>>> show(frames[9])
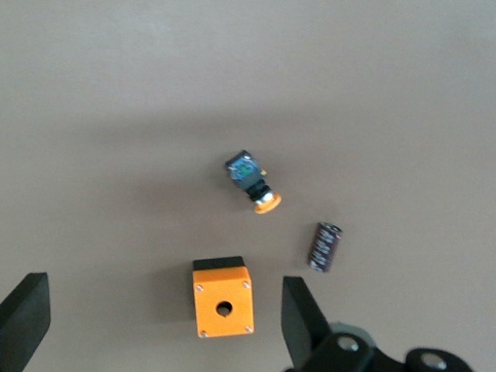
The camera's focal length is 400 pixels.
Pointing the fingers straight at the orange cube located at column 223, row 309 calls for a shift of 0.050 m to the right and 0.197 m down.
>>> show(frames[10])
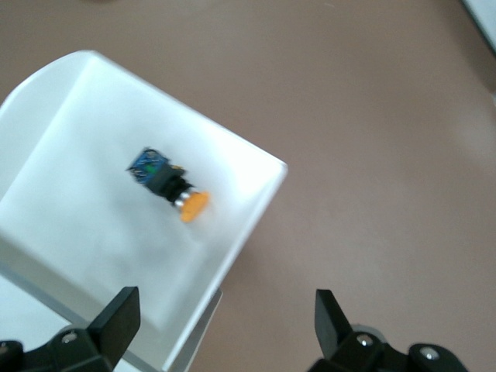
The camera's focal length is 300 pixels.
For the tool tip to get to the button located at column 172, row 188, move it 0.064 m to the left, 0.043 m up and 0.137 m forward.
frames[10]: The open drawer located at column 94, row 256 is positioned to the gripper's left.
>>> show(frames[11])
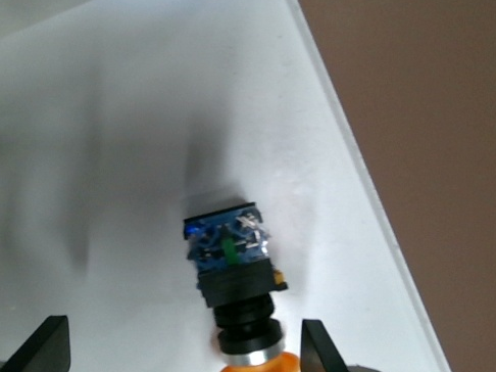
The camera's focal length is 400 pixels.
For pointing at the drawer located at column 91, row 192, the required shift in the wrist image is up.
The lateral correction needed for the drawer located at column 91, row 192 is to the left.
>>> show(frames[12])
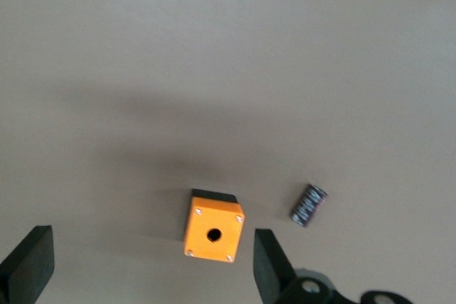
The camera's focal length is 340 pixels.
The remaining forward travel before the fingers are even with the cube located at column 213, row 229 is 0.318 m.
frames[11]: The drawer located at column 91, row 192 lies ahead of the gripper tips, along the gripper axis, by 0.041 m.
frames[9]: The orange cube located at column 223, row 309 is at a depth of 0.512 m.
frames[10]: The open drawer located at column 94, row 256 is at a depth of 0.325 m.
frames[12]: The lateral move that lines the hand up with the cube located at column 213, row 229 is 0.064 m to the right.
